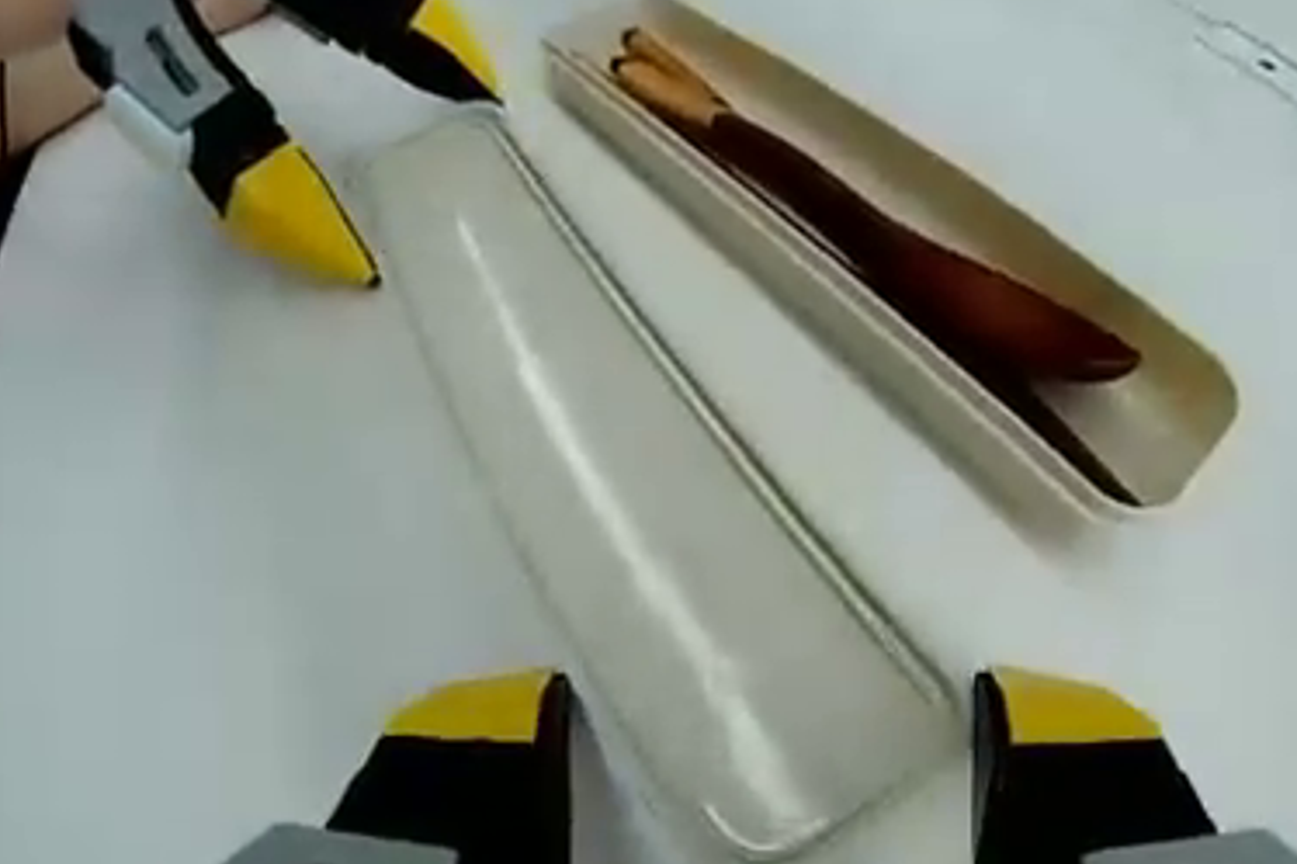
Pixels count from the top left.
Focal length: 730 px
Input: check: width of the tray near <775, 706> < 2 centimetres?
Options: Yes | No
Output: No
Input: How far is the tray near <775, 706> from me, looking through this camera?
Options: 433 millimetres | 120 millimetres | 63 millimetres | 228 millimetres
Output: 120 millimetres
